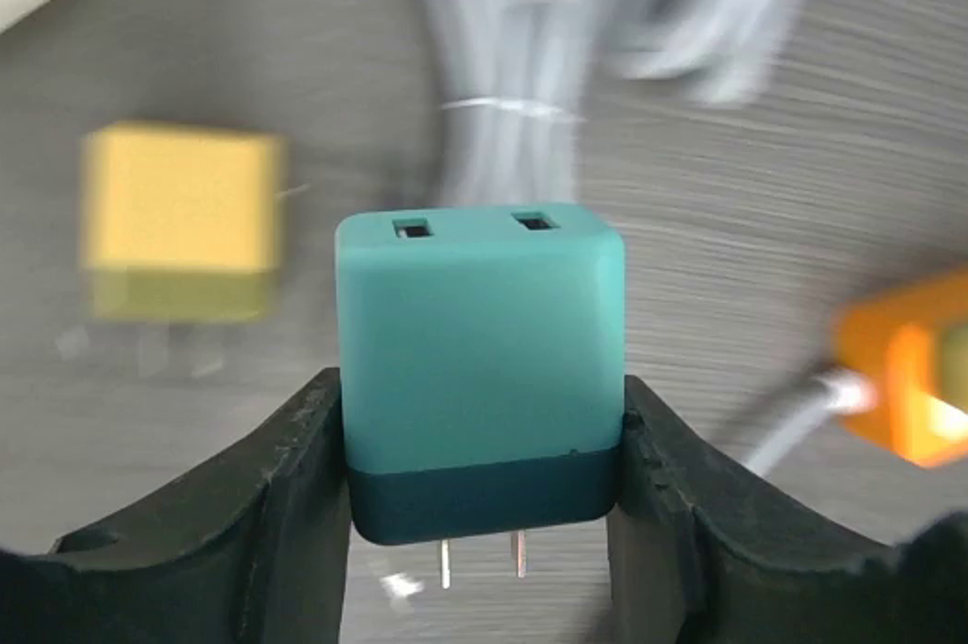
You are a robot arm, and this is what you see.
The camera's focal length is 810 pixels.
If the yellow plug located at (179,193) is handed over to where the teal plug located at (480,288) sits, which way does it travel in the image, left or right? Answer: right
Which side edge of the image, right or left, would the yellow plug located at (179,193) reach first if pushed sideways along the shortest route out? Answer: left
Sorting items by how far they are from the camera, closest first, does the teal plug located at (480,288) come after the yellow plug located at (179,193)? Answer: no
